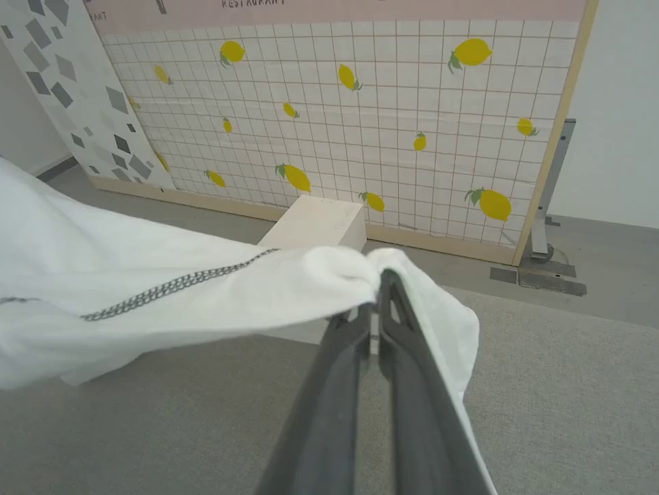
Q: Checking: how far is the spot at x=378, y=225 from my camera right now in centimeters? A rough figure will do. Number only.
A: 106
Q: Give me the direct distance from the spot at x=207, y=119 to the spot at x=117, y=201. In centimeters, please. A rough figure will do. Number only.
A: 78
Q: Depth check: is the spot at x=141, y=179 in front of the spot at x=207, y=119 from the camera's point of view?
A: No
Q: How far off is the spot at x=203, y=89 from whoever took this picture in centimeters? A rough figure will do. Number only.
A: 101
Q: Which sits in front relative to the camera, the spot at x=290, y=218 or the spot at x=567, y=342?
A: spot at x=567, y=342
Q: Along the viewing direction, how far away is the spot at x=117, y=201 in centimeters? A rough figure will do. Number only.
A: 158
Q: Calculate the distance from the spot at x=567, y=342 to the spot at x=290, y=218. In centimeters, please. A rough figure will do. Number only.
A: 80
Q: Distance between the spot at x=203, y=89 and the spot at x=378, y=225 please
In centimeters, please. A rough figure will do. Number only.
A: 66
